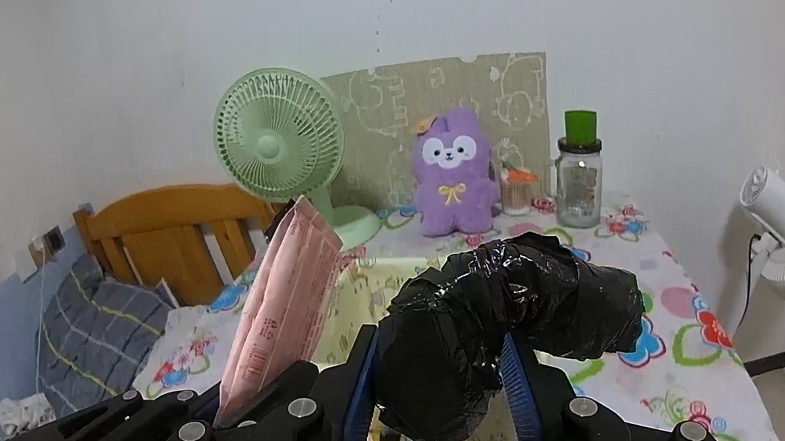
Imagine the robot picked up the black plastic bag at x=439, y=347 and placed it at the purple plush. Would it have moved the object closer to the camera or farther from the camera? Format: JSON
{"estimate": "farther"}

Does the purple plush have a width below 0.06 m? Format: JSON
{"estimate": false}

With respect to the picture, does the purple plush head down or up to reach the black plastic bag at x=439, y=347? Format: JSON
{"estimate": "down"}

